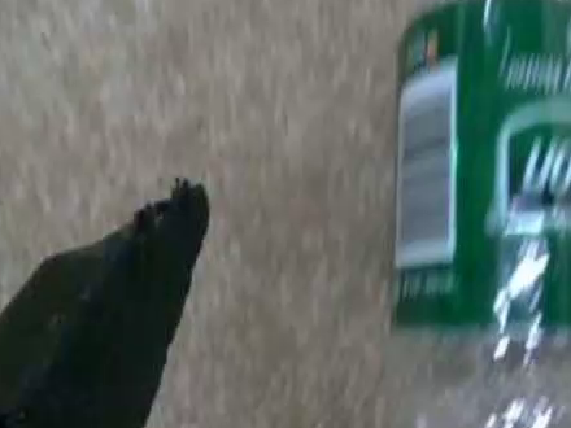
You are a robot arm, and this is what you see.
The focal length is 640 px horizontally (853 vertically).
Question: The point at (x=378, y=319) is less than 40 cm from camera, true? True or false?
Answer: True

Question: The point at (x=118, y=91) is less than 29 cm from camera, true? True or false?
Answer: True

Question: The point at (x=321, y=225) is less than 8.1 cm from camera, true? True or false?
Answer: False

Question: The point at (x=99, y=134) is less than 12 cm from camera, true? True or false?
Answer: False

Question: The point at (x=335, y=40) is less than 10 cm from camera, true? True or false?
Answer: False

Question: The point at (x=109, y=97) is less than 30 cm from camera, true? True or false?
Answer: True

